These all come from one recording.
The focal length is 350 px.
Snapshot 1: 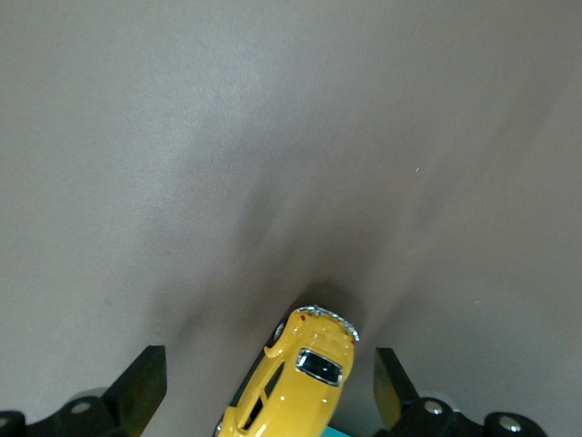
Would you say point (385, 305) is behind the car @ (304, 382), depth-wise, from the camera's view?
yes
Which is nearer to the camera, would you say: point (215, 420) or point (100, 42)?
point (100, 42)
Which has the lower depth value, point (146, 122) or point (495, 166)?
point (146, 122)
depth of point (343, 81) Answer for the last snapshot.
roughly 189 mm
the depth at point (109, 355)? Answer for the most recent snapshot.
roughly 193 mm
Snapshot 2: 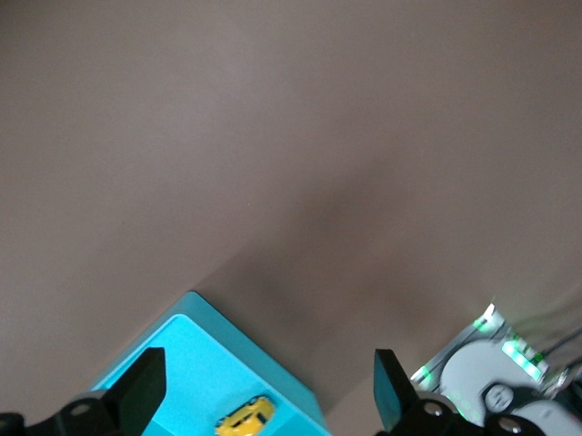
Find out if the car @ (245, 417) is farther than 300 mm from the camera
yes
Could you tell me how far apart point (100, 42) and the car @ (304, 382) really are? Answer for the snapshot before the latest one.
roughly 193 mm
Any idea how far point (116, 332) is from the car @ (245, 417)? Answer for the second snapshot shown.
roughly 257 mm
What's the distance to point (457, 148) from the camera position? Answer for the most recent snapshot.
roughly 565 mm
